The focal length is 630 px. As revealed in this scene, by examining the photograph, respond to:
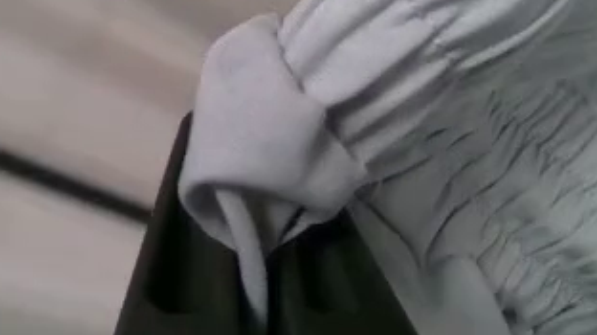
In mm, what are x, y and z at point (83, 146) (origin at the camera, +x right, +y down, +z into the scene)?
(-429, -40, 1171)

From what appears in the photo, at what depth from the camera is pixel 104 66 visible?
112.1 cm

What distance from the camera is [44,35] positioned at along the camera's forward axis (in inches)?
40.65

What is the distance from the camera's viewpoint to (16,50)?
1.014 meters

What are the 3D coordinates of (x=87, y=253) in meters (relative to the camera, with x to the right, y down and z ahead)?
(-0.444, 0.182, 1.243)

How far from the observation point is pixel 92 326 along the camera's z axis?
1323 millimetres

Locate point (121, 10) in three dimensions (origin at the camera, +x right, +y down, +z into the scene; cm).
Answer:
(-32.8, -29.0, 109.2)

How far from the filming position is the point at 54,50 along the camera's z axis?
1054 mm

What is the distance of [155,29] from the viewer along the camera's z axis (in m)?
1.143

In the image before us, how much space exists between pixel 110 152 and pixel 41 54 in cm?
25.3

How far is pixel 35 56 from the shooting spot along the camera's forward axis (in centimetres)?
104.0

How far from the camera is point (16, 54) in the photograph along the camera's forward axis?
1017mm

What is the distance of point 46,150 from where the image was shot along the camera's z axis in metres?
1.109
